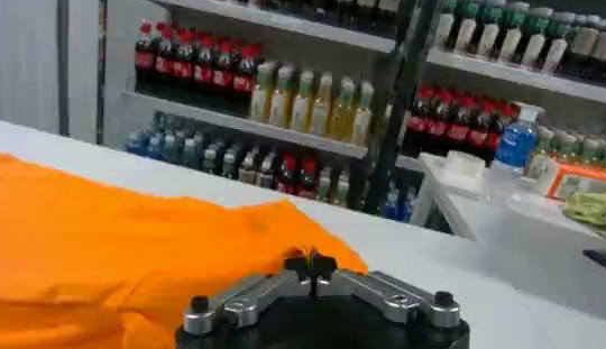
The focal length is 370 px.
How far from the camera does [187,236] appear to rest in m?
0.42

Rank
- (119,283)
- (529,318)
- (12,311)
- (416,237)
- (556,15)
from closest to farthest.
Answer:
(12,311) → (119,283) → (529,318) → (416,237) → (556,15)

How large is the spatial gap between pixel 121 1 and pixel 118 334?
6.411 feet

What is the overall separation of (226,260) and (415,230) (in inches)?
12.62

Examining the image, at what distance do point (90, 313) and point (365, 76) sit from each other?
1.45 meters

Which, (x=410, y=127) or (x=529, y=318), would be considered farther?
(x=410, y=127)

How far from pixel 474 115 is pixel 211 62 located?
91.5 cm

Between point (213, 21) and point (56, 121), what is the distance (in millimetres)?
1174

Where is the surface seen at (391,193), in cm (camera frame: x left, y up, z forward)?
(-32.2, -7.0, 136.4)

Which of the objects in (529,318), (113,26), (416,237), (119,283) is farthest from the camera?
(113,26)

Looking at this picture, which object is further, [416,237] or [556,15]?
[556,15]

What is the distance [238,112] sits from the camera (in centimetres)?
132.2

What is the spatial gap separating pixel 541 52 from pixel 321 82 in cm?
72.5

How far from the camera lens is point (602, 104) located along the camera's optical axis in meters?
1.48

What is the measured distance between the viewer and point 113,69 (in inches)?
75.02

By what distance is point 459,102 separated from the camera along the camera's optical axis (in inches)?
50.46

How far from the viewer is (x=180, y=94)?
1.34 meters

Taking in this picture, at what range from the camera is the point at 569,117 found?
149.9 cm

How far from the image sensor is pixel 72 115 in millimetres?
2025

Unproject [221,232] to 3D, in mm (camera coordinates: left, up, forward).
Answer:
(95, -68, 433)

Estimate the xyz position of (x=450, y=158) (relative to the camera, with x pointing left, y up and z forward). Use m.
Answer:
(-0.402, 0.042, 1.016)

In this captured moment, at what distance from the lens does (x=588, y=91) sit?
120.7cm
